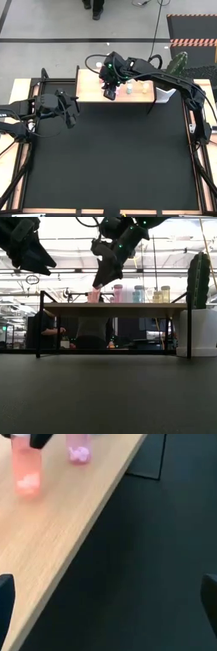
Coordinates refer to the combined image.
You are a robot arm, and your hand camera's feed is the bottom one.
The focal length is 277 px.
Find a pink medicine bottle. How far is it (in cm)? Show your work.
Position in the image: (26, 468)
Endpoints: (13, 456), (40, 453)
Size in the image = sqrt((40 - 13)^2 + (456 - 453)^2) = 27 px
True size: about 2.1 cm
Depth = focal length * true size / size in the image = 277 * 2.1 / 27 = 21.5 cm
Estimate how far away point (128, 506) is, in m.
0.438
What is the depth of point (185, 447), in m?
0.524
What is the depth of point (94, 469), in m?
0.266
